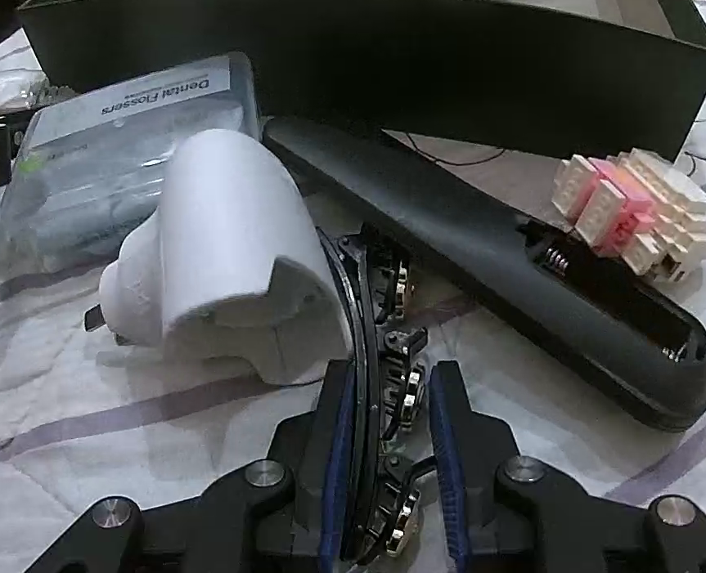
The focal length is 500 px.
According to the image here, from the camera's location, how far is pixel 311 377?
0.403 feet

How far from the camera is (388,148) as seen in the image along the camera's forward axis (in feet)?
0.501

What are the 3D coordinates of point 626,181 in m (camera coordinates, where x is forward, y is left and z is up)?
(0.119, -0.073, 0.027)

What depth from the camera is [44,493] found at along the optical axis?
0.109 m

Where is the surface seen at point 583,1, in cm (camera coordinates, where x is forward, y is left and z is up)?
(23.1, -13.0, 16.1)

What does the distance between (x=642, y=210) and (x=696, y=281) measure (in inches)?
1.54

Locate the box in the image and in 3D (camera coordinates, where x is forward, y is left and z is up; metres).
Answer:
(365, 51), at (0.149, -0.003, 0.075)

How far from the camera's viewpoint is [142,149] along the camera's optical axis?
0.452ft

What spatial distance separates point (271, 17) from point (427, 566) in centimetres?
16.2

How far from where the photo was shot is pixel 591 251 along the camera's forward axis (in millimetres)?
121

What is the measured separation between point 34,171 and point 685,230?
196 mm

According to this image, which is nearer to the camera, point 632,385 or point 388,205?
point 632,385

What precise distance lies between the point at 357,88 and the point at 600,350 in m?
0.115

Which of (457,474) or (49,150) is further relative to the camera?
(49,150)

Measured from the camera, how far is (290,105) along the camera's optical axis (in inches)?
7.00

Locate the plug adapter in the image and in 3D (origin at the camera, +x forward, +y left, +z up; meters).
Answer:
(235,255), at (0.095, 0.023, 0.006)

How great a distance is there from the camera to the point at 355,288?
12.5 centimetres

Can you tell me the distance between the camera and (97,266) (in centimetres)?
14.9

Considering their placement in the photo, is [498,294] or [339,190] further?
[339,190]
